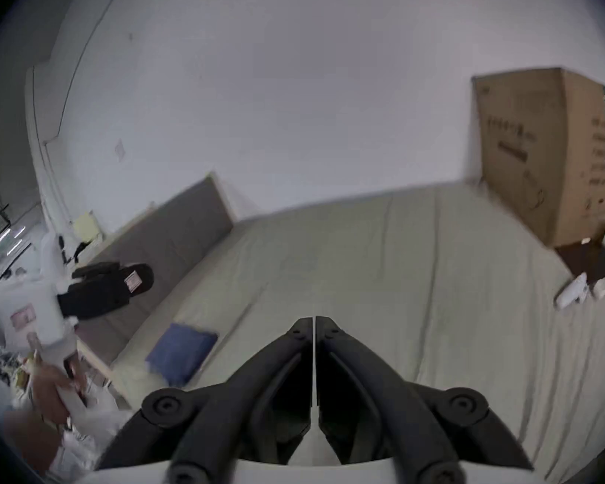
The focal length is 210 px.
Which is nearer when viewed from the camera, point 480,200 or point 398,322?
point 398,322

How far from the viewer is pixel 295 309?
22.09 inches

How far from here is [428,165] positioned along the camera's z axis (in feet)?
2.821

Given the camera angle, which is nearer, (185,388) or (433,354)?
(433,354)

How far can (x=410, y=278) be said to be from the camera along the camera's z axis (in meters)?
0.501

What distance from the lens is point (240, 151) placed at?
113.8 cm

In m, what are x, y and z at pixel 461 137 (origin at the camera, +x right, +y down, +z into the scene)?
(0.748, -0.491, 0.721)

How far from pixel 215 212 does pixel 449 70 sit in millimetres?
1480

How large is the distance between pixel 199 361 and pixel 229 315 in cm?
17.7

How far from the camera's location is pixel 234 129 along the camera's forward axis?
106.5 cm

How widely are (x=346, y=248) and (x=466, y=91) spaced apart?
91.9 cm

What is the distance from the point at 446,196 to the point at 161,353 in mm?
1249

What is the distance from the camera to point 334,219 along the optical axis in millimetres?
931

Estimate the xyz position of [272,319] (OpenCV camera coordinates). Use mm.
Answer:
(-84, 215, 553)

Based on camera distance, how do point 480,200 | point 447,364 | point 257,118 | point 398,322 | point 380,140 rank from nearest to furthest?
point 447,364 → point 398,322 → point 480,200 → point 380,140 → point 257,118

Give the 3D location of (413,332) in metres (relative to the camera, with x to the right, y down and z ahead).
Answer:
(0.231, 0.194, 0.377)

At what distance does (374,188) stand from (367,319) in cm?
76.6

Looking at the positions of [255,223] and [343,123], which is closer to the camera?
[343,123]

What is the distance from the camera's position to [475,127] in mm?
664

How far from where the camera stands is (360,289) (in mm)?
537

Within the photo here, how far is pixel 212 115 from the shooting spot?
3.428 feet

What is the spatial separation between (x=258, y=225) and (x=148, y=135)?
1.245 metres

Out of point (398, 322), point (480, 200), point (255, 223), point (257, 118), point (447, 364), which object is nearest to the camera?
point (447, 364)
